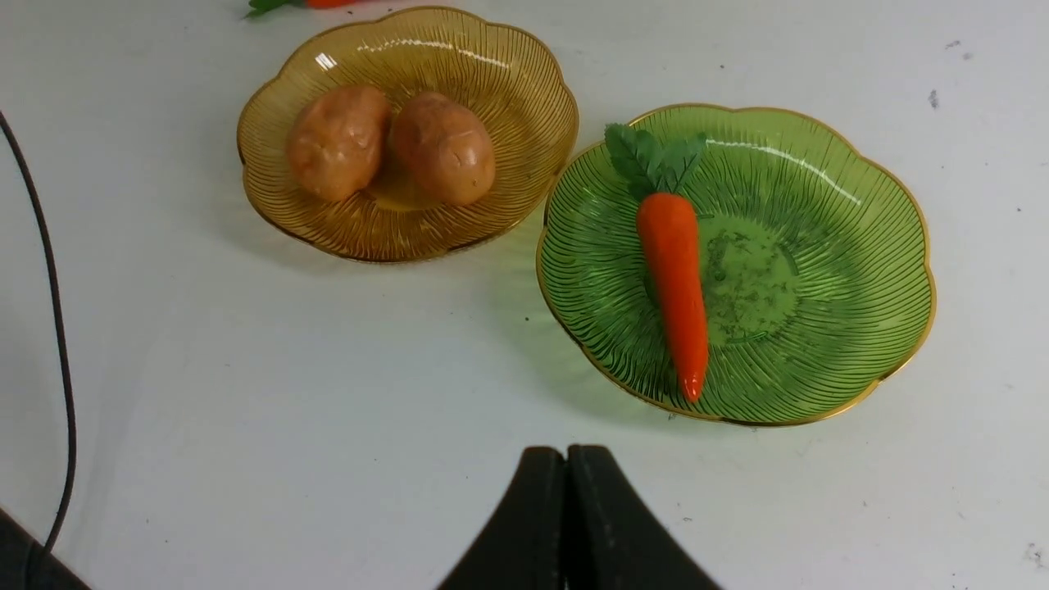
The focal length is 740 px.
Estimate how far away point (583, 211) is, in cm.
51.4
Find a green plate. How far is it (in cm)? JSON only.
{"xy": [868, 246], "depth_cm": 50.3}
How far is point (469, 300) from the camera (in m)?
0.517
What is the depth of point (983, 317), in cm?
49.1
